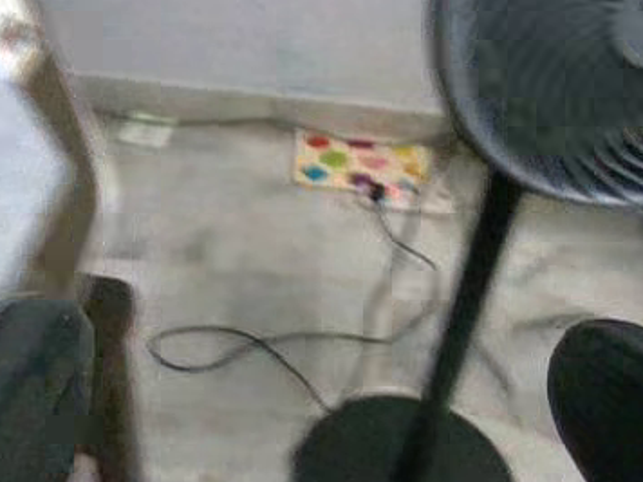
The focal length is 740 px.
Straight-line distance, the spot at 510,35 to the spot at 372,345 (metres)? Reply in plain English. The segment joining the spot at 510,35 and the spot at 372,345 has a length of 0.727m.
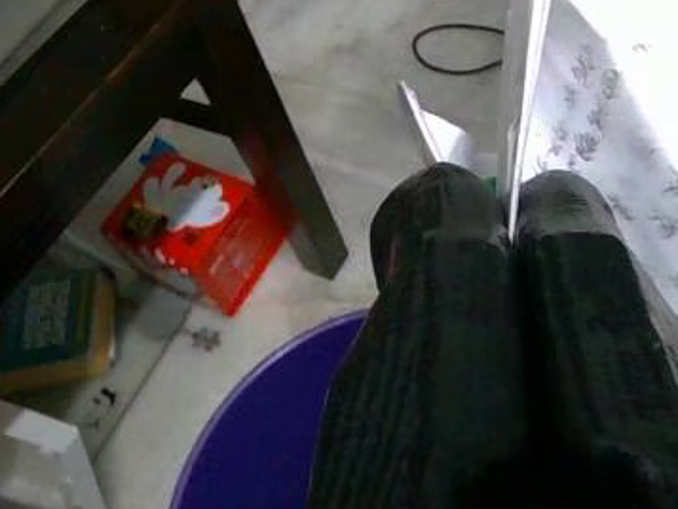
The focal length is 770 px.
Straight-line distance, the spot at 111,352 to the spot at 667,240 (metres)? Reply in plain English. The segment joining the spot at 111,352 and the spot at 667,240 has a length of 0.788m.
